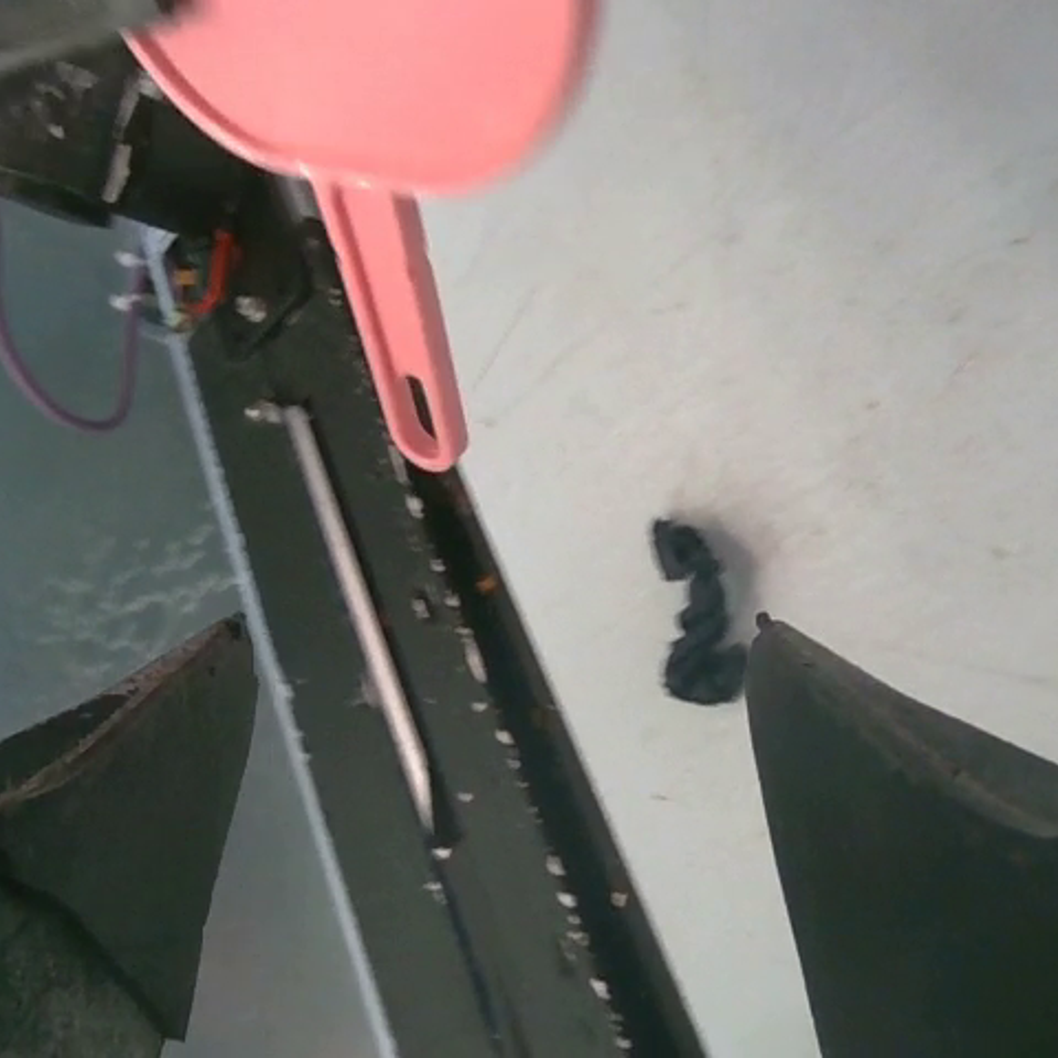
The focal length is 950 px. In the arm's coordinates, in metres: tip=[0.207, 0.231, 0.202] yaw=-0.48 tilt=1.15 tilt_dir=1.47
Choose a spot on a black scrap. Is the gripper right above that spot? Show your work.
Black scrap: at (706, 662)
Where the gripper would land: (886, 639)
Offset right in the picture ≈ -0.056 m
Offset up in the picture ≈ -0.008 m
Picture right, in the arm's axes = (cos(yaw), sin(yaw)) = (cos(-0.48), sin(-0.48)) = (0.887, -0.462)
Picture up, in the arm's axes = (-sin(yaw), cos(yaw)) = (0.462, 0.887)
Move = offset right * picture right + offset up * picture up = -0.056 * (0.887, -0.462) + (-0.008) * (0.462, 0.887) = (-0.053, 0.019) m
New position = tip + move = (0.207, 0.231) + (-0.053, 0.019) = (0.154, 0.250) m
Distance to move = sqrt((-0.053)^2 + 0.019^2) = 0.056 m
Lined up (within 0.02 m)? 0.056 >= 0.02, so no
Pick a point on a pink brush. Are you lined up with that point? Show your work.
Pink brush: at (382, 98)
Where the gripper would land: (886, 639)
Offset right in the picture ≈ -0.025 m
Offset up in the picture ≈ 0.098 m
Picture right, in the arm's axes = (cos(yaw), sin(yaw)) = (cos(-0.48), sin(-0.48)) = (0.887, -0.462)
Picture up, in the arm's axes = (-sin(yaw), cos(yaw)) = (0.462, 0.887)
Move = offset right * picture right + offset up * picture up = -0.025 * (0.887, -0.462) + 0.098 * (0.462, 0.887) = (0.023, 0.098) m
New position = tip + move = (0.207, 0.231) + (0.023, 0.098) = (0.230, 0.329) m
Distance to move = sqrt(0.023^2 + 0.098^2) = 0.101 m
Lined up (within 0.02 m)? 0.101 >= 0.02, so no
